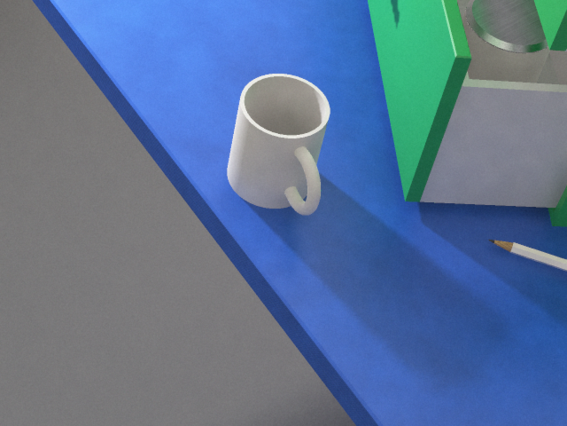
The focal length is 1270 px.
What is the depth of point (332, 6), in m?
1.163
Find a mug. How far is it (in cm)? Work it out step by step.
Location: (275, 157)
Endpoints: (269, 207), (293, 76)
Span in the image = sqrt((293 - 269)^2 + (207 - 76)^2) = 133 px
Physical span: about 10.4 cm
Depth = focal length * physical span / span in the image = 1270 * 10.4 / 133 = 99.3 cm
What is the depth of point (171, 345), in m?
1.745
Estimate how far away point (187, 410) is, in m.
1.682
